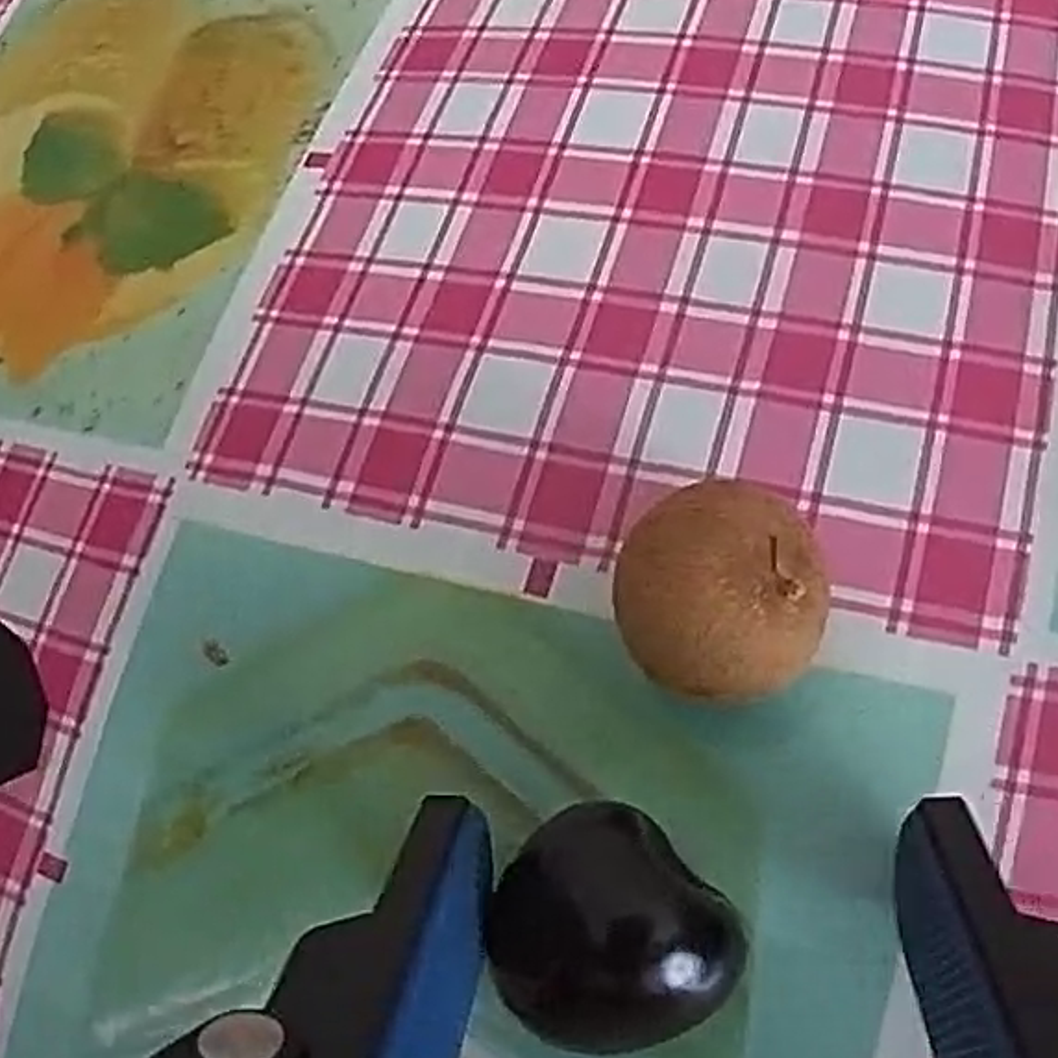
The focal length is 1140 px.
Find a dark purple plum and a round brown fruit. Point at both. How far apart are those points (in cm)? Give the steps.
Dark purple plum: at (616, 931), depth ≈ 11.0 cm
Round brown fruit: at (724, 587), depth ≈ 12.0 cm
Difference in the image plane ≈ 3.6 cm
Depth difference = 12.0 - 11.0 = 1.0 cm
Straight-line distance = sqrt(difference in the image plane^2 + depth difference^2) = sqrt(3.6^2 + 1.0^2) = 3.7 cm
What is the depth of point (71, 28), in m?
0.212
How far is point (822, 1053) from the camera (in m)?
0.119
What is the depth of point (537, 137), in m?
0.175
